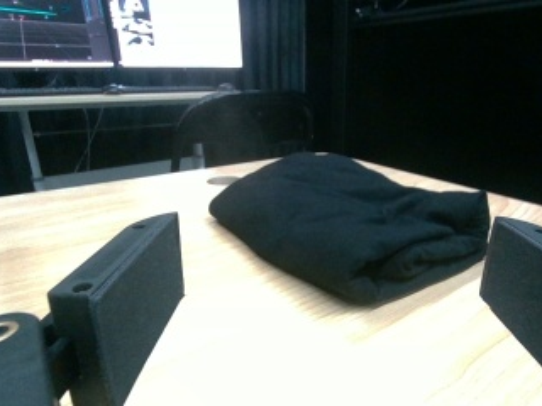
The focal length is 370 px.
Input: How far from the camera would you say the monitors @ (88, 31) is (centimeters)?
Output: Roughly 161.4 cm.
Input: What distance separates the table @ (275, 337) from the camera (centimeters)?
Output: Roughly 20.6 cm.
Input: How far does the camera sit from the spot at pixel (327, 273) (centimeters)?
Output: The depth is 22.5 cm.
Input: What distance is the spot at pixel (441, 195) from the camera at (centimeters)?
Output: About 28.5 cm.
